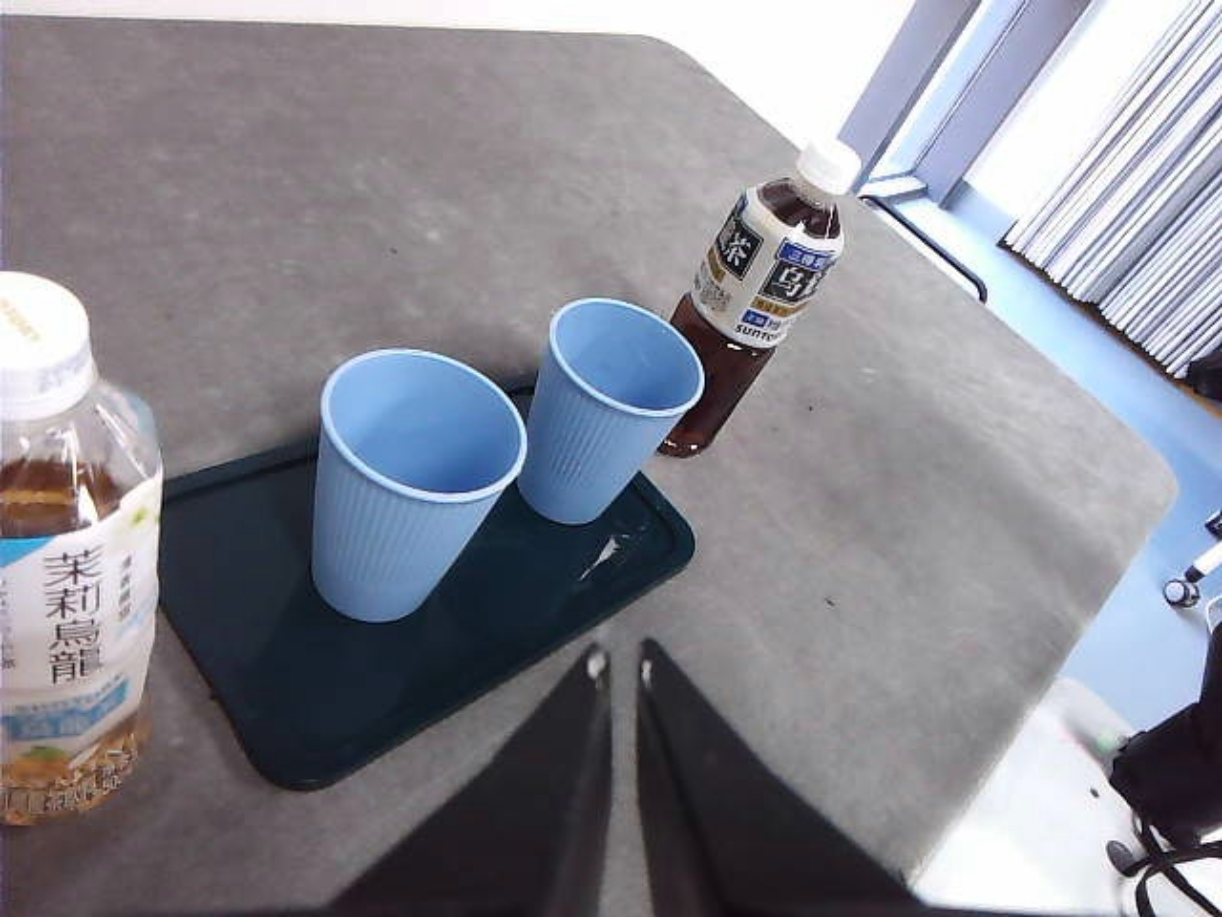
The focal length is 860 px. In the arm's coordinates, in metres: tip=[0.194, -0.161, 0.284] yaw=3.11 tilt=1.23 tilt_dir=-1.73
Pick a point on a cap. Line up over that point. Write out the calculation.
Cap: pixel (48, 373)
Spot straight below the gripper: below the picture
Gap right in the picture ≈ -0.116 m
Gap up in the picture ≈ 0.079 m
Picture right, in the arm's axes = (cos(yaw), sin(yaw)) = (cos(3.11), sin(3.11)) = (-1.000, 0.032)
Picture up, in the arm's axes = (-sin(yaw), cos(yaw)) = (-0.032, -1.000)
Move = gap right * picture right + gap up * picture up = -0.116 * (-1.000, 0.032) + 0.079 * (-0.032, -1.000) = (0.113, -0.083) m
Goal = tip + move = (0.194, -0.161) + (0.113, -0.083) = (0.307, -0.244) m
Length of the move = sqrt(0.113^2 + (-0.083)^2) = 0.140 m
Lined up before moving (within 0.02 m)? 0.140 >= 0.02, so no
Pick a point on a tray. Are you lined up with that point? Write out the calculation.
Tray: pixel (319, 692)
Spot straight below the gripper: below the picture
Gap right in the picture ≈ -0.053 m
Gap up in the picture ≈ 0.141 m
Picture right, in the arm's axes = (cos(yaw), sin(yaw)) = (cos(3.11), sin(3.11)) = (-1.000, 0.032)
Picture up, in the arm's axes = (-sin(yaw), cos(yaw)) = (-0.032, -1.000)
Move = gap right * picture right + gap up * picture up = -0.053 * (-1.000, 0.032) + 0.141 * (-0.032, -1.000) = (0.048, -0.143) m
Goal = tip + move = (0.194, -0.161) + (0.048, -0.143) = (0.242, -0.304) m
Length of the move = sqrt(0.048^2 + (-0.143)^2) = 0.151 m
Lined up (within 0.02 m)? 0.151 >= 0.02, so no
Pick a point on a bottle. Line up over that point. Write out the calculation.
Bottle: pixel (778, 243)
Spot straight below the gripper: below the picture
Gap right in the picture ≈ 0.113 m
Gap up in the picture ≈ 0.348 m
Picture right, in the arm's axes = (cos(yaw), sin(yaw)) = (cos(3.11), sin(3.11)) = (-1.000, 0.032)
Picture up, in the arm's axes = (-sin(yaw), cos(yaw)) = (-0.032, -1.000)
Move = gap right * picture right + gap up * picture up = 0.113 * (-1.000, 0.032) + 0.348 * (-0.032, -1.000) = (-0.124, -0.344) m
Goal = tip + move = (0.194, -0.161) + (-0.124, -0.344) = (0.070, -0.505) m
Length of the move = sqrt((-0.124)^2 + (-0.344)^2) = 0.366 m
Lined up before moving (within 0.02 m)? 0.366 >= 0.02, so no
